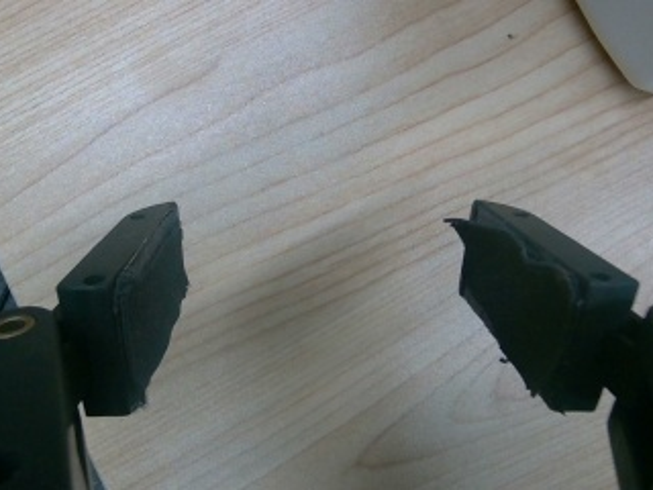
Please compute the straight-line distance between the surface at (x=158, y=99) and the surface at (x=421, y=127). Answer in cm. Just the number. 8.4
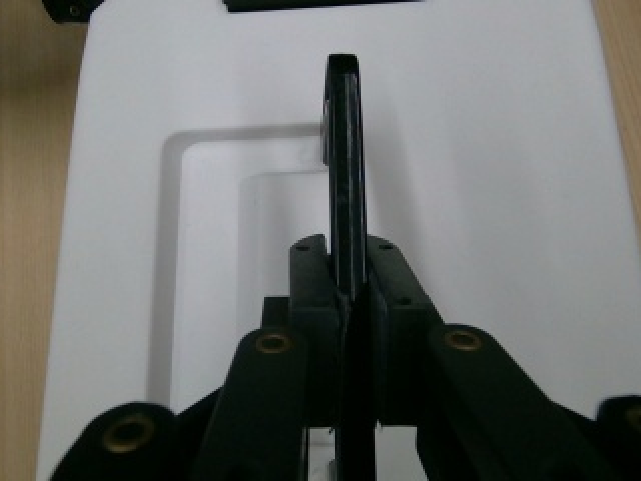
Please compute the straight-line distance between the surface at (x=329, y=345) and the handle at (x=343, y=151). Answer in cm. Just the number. 4.3
